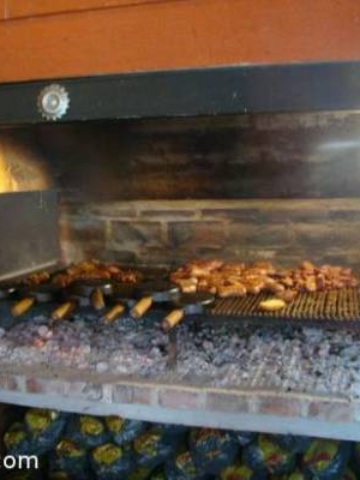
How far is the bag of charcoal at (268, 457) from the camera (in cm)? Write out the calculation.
Edges: (251, 442), (287, 471)
Real span ~ 16.7 cm
Apparent span = sqrt((287 - 251)**2 + (471 - 442)**2) = 46 px
Focal length ~ 480 px
Distance = focal length * real span / apparent span = 480 * 16.7 / 46 = 174.3 cm
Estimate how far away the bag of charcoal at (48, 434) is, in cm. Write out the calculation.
Edges: (40, 408), (40, 454)
Real span ~ 19.0 cm
Apparent span = 454 - 408 = 46 px
Distance = focal length * real span / apparent span = 480 * 19.0 / 46 = 198.3 cm
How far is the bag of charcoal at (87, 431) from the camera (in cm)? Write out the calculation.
Edges: (65, 432), (108, 432)
Real span ~ 17.4 cm
Apparent span = 108 - 65 = 43 px
Distance = focal length * real span / apparent span = 480 * 17.4 / 43 = 194.2 cm
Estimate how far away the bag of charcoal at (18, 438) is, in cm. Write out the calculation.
Edges: (16, 421), (16, 455)
Real span ~ 14.4 cm
Apparent span = 455 - 421 = 34 px
Distance = focal length * real span / apparent span = 480 * 14.4 / 34 = 203.3 cm
